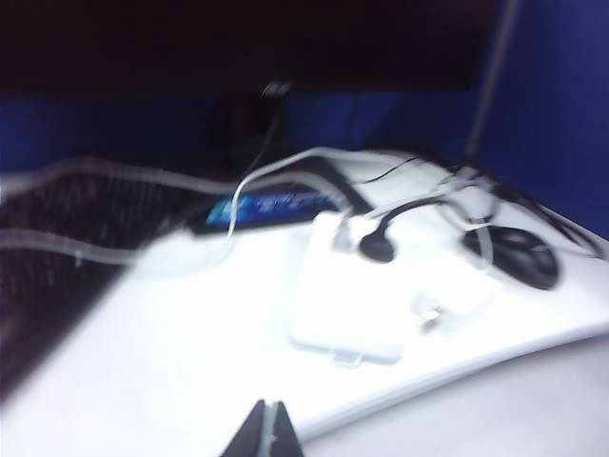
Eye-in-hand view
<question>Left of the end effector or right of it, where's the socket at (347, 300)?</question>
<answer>It's right for the socket at (347, 300).</answer>
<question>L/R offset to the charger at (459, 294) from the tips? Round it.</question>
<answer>13 cm right or so.</answer>
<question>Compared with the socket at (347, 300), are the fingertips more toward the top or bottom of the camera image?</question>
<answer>The fingertips are nearer the bottom of the camera image than the socket at (347, 300).</answer>
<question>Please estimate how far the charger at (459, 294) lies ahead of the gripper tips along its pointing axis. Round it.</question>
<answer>Something like 24 cm.</answer>
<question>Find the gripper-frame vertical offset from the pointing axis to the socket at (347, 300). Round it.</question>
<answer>Go 14 cm down.</answer>
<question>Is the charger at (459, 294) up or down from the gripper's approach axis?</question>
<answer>It's down in the gripper's frame.</answer>
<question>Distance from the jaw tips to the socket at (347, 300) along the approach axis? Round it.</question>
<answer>About 22 cm, forward only.</answer>
